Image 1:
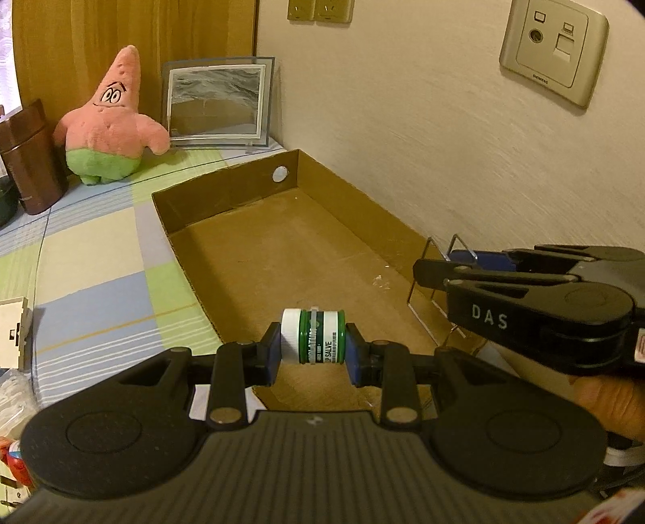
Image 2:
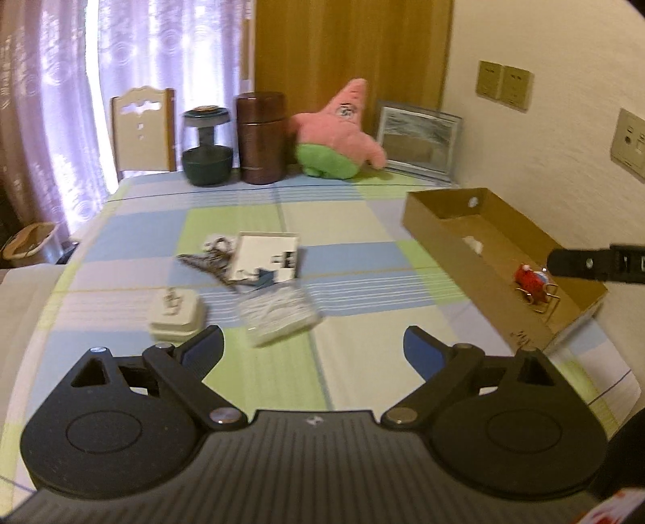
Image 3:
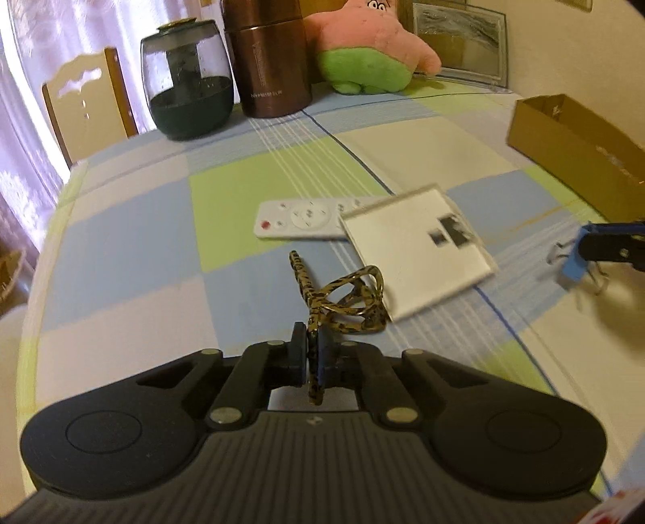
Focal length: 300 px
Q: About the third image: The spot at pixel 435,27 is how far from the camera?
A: The depth is 16.2 inches.
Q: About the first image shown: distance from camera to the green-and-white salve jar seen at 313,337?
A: 5.3 inches, roughly.
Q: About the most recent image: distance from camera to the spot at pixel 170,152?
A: The depth is 13.8 inches.
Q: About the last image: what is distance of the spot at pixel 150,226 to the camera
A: Estimated at 10.1 inches.
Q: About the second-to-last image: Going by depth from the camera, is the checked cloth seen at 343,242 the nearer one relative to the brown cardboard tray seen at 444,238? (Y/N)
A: N
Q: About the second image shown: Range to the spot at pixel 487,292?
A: Close to 13.4 inches.
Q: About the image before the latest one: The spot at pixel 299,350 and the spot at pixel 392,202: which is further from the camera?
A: The spot at pixel 392,202 is more distant.
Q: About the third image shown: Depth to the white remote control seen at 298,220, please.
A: Approximately 9.1 inches.
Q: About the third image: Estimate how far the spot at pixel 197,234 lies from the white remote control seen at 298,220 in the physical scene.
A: roughly 3.5 inches
